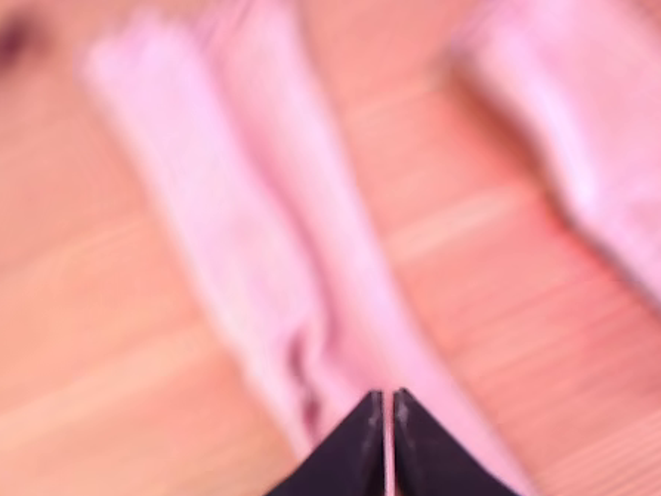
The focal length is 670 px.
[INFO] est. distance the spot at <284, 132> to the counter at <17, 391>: 0.130 metres.
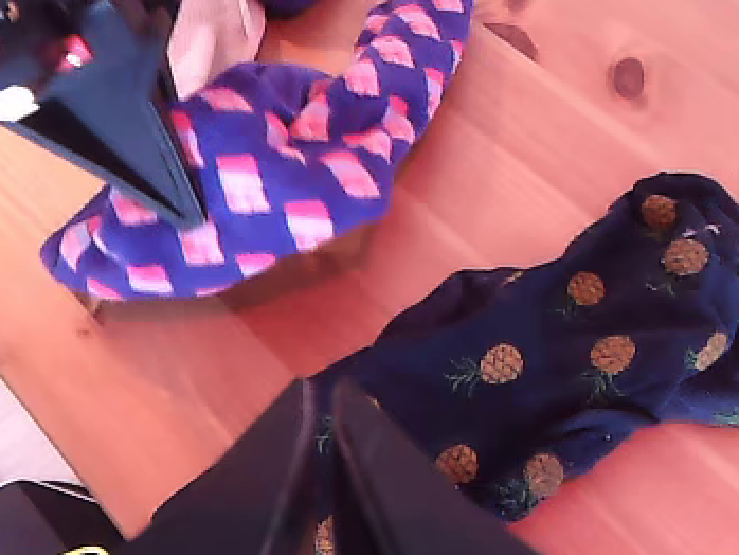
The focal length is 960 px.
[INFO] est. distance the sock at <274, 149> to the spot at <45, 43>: 0.098 metres.
